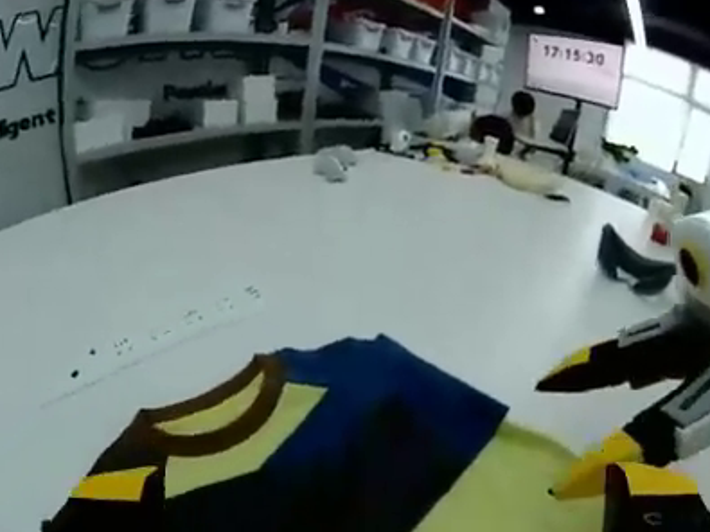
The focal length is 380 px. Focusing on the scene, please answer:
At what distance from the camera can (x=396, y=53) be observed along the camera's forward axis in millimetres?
2798

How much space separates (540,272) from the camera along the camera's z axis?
1.884 feet

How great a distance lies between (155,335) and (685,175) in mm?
6186

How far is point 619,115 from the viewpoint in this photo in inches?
170.44

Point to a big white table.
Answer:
[385, 257]

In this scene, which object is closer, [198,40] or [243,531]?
[243,531]

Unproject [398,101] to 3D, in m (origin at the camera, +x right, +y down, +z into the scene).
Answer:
(0.301, -1.213, 2.615)

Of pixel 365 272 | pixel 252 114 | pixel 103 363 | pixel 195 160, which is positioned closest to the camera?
pixel 103 363

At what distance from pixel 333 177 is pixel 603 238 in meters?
0.621

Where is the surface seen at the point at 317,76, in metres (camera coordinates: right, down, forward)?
(-0.258, -1.252, 2.293)

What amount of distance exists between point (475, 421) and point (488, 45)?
506.6cm

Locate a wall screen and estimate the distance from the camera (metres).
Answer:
(574,67), 1.606 metres

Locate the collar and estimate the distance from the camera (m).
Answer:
(223, 405), 0.282 m

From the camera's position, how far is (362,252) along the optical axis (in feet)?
1.849

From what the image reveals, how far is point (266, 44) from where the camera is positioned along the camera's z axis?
2.154m

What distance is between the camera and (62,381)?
0.272 m

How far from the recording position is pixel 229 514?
197 millimetres

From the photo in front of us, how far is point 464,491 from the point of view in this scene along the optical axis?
0.231 meters

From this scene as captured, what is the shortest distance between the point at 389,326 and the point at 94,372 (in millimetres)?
311

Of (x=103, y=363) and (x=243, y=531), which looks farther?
(x=103, y=363)
